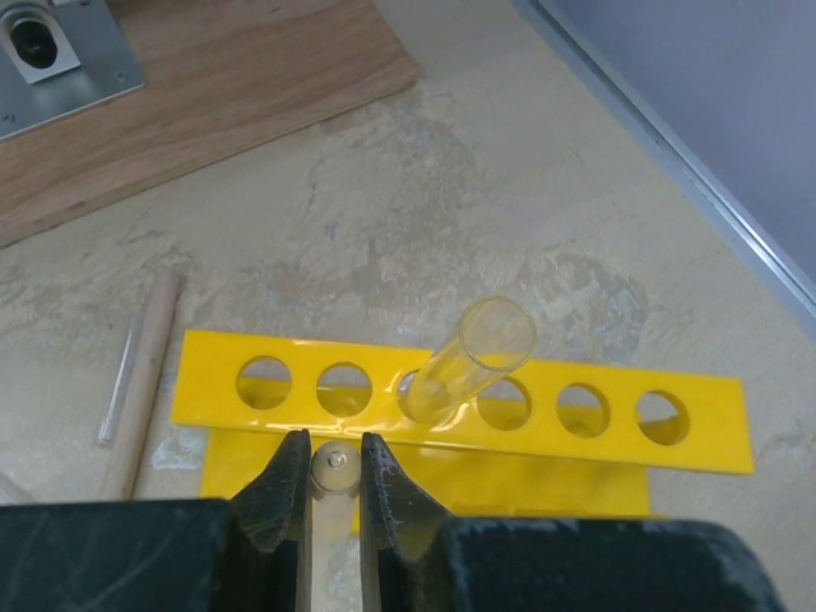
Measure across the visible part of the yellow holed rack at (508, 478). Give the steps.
Physical span ~ 22.6 cm
Edges: (172, 410), (753, 461)
Span in pixels = sqrt((753 - 172)**2 + (461 - 410)**2) = 583 px
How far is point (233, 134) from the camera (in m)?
0.352
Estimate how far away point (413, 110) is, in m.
0.378
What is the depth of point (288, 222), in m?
0.345
